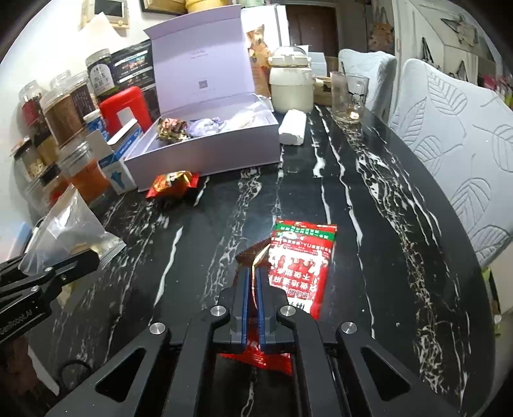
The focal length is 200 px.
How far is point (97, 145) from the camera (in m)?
0.208
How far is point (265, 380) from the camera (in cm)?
10.2
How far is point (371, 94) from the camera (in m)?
0.441
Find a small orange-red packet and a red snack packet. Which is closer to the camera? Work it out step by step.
Small orange-red packet: at (173, 184), depth ≈ 22.2 cm
Red snack packet: at (300, 246), depth ≈ 16.2 cm
Compare the depths: 16.2 < 22.2
Closer: red snack packet
